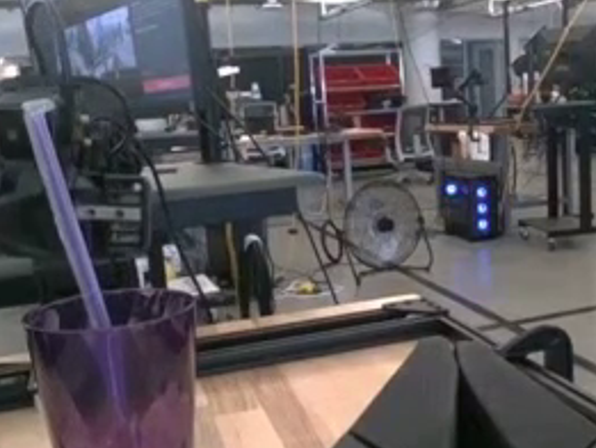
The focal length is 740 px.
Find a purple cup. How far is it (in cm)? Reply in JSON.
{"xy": [115, 373], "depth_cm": 37.1}
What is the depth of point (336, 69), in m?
5.643
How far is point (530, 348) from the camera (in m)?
0.705
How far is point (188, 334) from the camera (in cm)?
40.5
